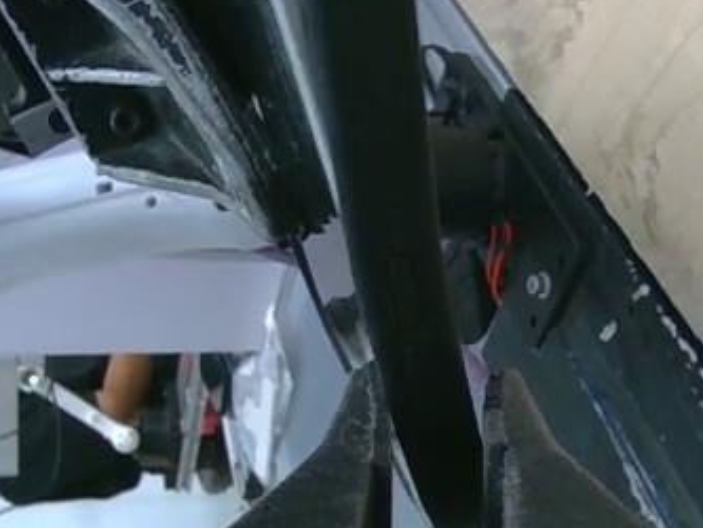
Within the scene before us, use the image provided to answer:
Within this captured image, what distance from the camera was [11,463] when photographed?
126.1 centimetres

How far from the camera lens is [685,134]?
14.45 inches

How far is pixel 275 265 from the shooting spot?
98.5 centimetres

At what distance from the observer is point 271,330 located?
3.168ft

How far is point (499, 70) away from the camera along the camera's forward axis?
0.529m

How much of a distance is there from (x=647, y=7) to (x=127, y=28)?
300 mm

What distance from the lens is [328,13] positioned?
0.300ft

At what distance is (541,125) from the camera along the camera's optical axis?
0.481 m

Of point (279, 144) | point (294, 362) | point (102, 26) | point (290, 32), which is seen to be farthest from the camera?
point (294, 362)

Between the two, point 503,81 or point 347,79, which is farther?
point 503,81

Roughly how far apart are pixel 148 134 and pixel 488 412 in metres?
0.112

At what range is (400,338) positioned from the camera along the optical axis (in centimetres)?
11.7

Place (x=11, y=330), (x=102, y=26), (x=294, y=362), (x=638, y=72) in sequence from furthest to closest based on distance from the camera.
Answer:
1. (x=11, y=330)
2. (x=294, y=362)
3. (x=638, y=72)
4. (x=102, y=26)

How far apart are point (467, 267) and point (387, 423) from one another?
0.404 meters

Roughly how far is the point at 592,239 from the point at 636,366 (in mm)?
68

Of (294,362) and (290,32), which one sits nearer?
(290,32)

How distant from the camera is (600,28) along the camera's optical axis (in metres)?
0.430

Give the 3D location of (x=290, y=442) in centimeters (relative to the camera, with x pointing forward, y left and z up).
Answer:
(91.7, 5.8, -17.7)

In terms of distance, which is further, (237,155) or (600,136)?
(600,136)

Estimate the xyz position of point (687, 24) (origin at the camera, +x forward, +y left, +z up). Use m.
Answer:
(0.369, -0.139, 0.099)

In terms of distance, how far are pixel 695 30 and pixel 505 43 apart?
0.172 m

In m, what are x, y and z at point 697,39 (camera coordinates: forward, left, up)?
(0.361, -0.141, 0.091)

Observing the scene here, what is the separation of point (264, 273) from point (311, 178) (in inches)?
33.89
